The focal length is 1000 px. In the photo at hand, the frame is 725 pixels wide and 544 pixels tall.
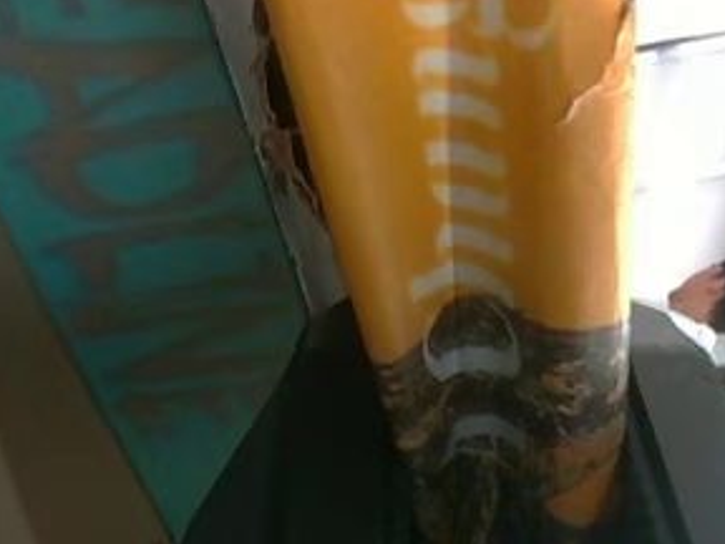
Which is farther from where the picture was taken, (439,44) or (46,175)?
(46,175)

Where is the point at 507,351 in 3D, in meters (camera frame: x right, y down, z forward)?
(0.009, 0.005, 0.064)

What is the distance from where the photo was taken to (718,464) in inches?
2.48

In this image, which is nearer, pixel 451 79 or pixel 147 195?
pixel 451 79

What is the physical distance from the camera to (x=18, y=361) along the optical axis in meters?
0.104

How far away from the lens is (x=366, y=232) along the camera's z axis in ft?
0.199

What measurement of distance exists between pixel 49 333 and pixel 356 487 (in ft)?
0.189

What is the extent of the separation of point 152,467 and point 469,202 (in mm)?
74

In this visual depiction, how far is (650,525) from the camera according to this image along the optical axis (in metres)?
0.062

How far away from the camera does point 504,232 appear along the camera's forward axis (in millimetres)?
60

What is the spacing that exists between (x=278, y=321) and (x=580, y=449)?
0.052 meters

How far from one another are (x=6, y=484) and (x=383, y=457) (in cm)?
5.3

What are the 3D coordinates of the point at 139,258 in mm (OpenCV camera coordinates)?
(-23, -1, 103)

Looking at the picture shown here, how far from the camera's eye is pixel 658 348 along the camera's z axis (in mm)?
71

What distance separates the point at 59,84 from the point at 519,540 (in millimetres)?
61

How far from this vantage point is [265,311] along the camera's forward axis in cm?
11.0

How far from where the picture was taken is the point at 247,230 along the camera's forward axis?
102 millimetres

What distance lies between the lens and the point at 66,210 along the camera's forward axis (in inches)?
4.04

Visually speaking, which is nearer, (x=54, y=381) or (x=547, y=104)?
(x=547, y=104)

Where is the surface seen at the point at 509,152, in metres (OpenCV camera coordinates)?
(0.009, -0.007, 0.058)
